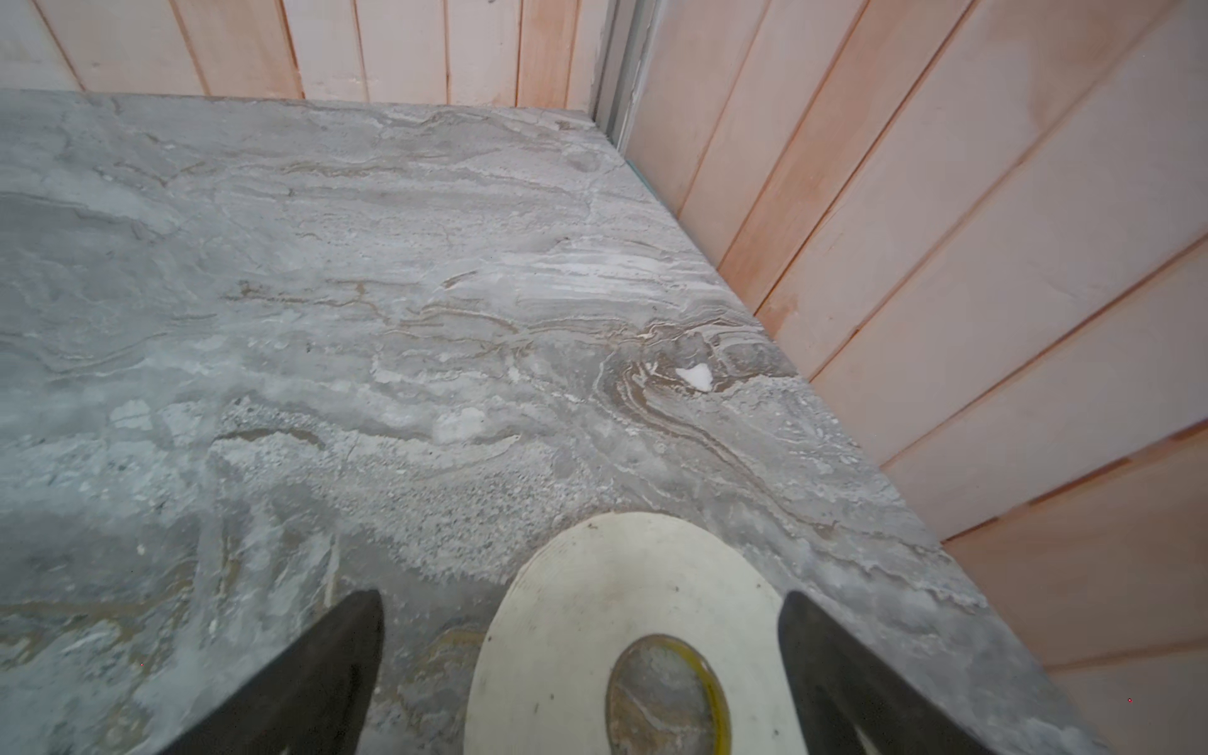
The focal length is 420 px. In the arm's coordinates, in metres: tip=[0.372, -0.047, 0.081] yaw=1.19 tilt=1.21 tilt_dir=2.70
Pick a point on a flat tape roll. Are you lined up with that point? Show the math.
Flat tape roll: at (587, 588)
Spot straight below the gripper: (553, 665)
Offset right in the image ≈ 0.011 m
Offset up in the image ≈ 0.022 m
Image right, in the arm's axes = (cos(yaw), sin(yaw)) = (cos(1.19), sin(1.19)) = (0.372, 0.928)
Image up, in the arm's axes = (-sin(yaw), cos(yaw)) = (-0.928, 0.372)
Move = offset right · image right + offset up · image up = 0.011 · (0.372, 0.928) + 0.022 · (-0.928, 0.372) = (-0.016, 0.018) m
Goal = tip + move = (0.372, -0.047) + (-0.016, 0.018) = (0.356, -0.029) m
Length of the move = √((-0.016)² + 0.018²) = 0.024 m
Lined up (within 0.02 m)? 0.024 ≥ 0.02, so no
